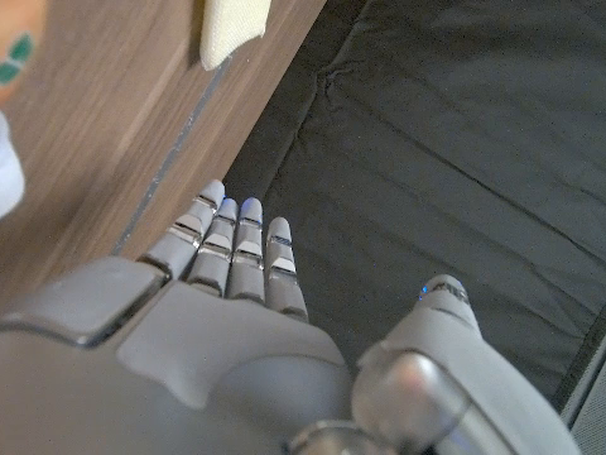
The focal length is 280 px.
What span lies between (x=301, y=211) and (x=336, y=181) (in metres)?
0.092

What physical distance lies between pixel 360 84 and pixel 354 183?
0.617ft

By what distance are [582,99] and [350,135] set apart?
50.0 centimetres

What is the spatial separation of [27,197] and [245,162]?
0.436 meters

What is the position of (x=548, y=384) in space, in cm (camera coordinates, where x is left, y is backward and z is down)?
(-52.4, -65.8, 31.5)

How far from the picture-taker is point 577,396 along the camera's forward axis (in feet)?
2.158

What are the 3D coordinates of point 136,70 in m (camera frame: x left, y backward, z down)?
(0.109, -0.175, -0.094)

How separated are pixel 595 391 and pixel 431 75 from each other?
0.704 m

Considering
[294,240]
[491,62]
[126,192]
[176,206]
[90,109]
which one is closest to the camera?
[90,109]

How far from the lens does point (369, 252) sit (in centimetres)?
59.6

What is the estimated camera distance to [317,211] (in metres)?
0.581

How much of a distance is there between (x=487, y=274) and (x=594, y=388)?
31.6 cm

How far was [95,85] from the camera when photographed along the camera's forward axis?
149mm

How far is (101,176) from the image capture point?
190 mm

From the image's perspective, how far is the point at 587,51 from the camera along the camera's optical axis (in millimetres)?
669

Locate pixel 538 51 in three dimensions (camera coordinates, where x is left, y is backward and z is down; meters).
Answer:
(-0.483, -0.654, -0.337)

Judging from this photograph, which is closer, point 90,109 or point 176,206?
point 90,109

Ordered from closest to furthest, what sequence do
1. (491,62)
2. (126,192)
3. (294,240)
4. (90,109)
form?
(90,109) < (126,192) < (294,240) < (491,62)

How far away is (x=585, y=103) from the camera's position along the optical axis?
2.196ft

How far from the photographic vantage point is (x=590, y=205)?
0.671m

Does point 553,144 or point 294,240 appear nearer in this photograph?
point 294,240

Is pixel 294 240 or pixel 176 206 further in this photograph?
pixel 294 240

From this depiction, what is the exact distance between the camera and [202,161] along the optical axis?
14.90 inches
